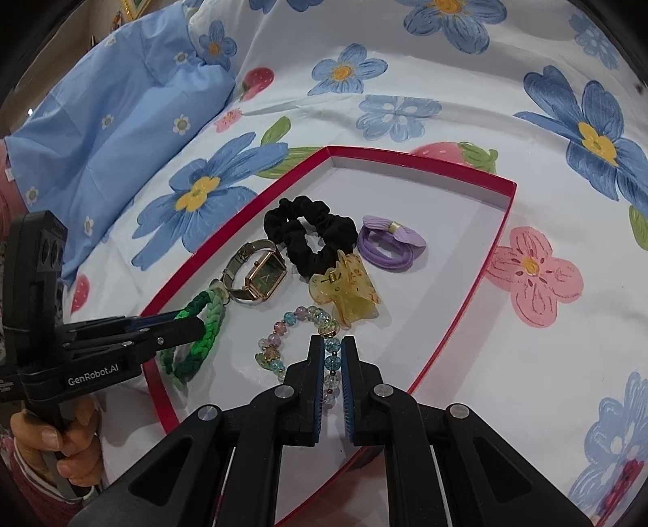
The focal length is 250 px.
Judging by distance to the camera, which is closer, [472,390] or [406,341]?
[472,390]

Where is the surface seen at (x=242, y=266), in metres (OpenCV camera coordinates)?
(-0.077, -0.011, 0.212)

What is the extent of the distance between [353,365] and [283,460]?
76 millimetres

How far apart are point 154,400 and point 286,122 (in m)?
0.409

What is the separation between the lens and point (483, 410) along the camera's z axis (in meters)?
0.098

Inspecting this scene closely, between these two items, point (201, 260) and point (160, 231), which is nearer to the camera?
point (201, 260)

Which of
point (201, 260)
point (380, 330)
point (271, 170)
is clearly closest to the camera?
point (380, 330)

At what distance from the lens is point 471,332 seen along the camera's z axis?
12.4 centimetres

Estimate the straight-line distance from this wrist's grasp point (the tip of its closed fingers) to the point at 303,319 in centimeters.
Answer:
4.0

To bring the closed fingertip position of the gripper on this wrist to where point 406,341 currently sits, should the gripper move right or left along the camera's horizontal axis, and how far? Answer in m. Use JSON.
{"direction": "right", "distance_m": 0.043}

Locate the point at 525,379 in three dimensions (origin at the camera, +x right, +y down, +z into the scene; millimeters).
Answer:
(109, 56, 97)

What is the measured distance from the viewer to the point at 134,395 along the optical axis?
13.9 centimetres

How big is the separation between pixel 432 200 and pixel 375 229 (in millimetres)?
64

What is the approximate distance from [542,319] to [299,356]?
156 mm

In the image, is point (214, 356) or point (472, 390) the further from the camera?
point (214, 356)

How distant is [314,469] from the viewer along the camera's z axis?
0.103 m

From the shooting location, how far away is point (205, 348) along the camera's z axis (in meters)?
0.168

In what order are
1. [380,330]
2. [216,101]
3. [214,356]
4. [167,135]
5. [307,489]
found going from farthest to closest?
[216,101] > [167,135] > [214,356] > [380,330] > [307,489]

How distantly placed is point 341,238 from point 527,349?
0.481ft

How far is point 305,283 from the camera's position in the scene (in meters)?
0.182

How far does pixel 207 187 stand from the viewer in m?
0.321

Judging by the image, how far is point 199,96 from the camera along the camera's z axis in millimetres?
419

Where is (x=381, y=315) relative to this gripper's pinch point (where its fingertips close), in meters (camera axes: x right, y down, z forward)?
(0.031, -0.014, 0.020)

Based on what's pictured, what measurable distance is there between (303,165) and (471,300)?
21.8 centimetres

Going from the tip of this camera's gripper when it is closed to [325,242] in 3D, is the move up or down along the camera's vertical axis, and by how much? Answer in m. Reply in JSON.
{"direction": "up", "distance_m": 0.064}

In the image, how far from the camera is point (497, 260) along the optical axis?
0.471 ft

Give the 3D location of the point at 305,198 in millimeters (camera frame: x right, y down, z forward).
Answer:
(-21, -69, 207)
